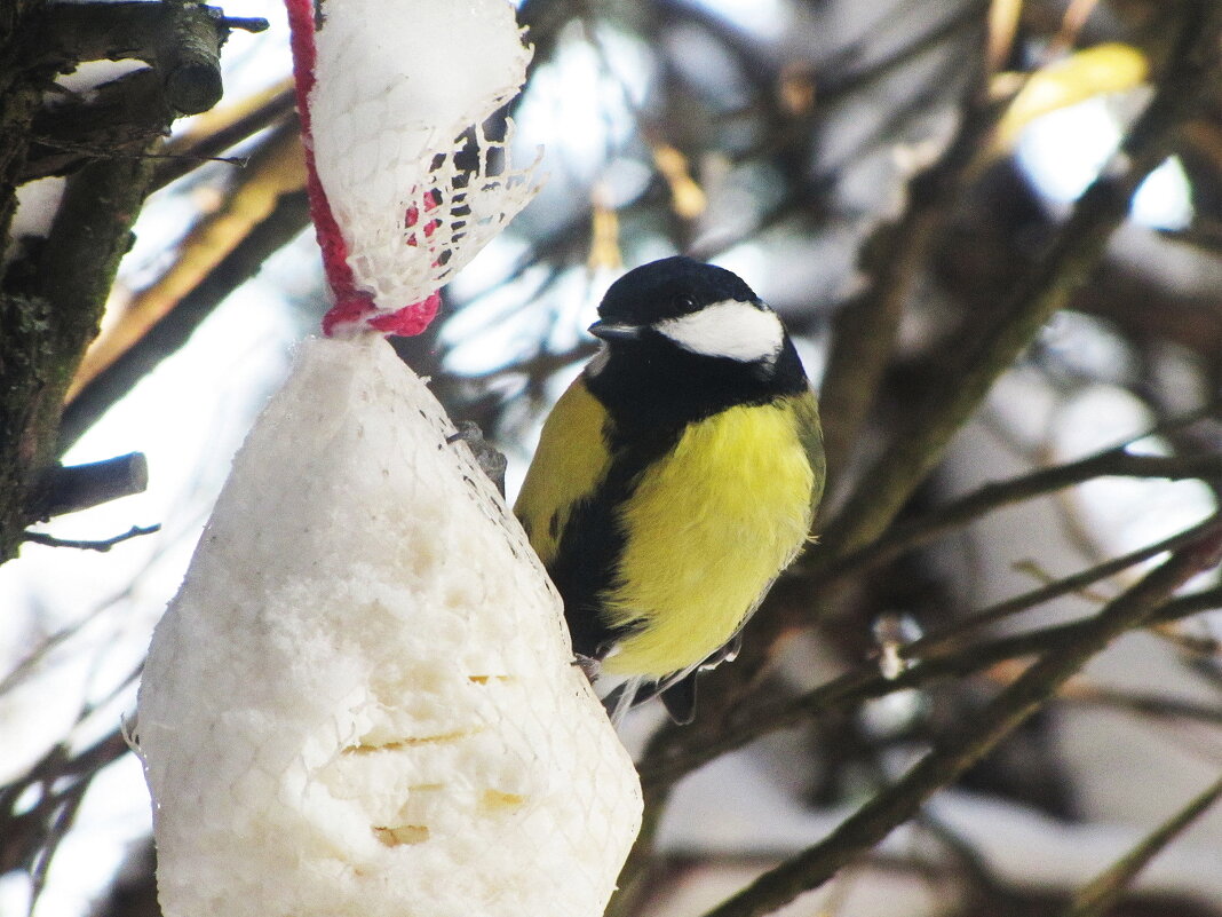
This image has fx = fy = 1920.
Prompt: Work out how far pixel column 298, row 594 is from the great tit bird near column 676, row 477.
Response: ~10.5 cm

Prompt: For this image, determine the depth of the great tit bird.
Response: ~35.7 cm

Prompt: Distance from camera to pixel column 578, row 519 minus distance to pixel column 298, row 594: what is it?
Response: ~9.1 cm

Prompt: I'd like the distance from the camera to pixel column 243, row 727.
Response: ~26.4 cm

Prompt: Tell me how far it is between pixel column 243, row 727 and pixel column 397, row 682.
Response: ~2.4 cm

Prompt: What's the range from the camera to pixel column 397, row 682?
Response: ~27.5 cm

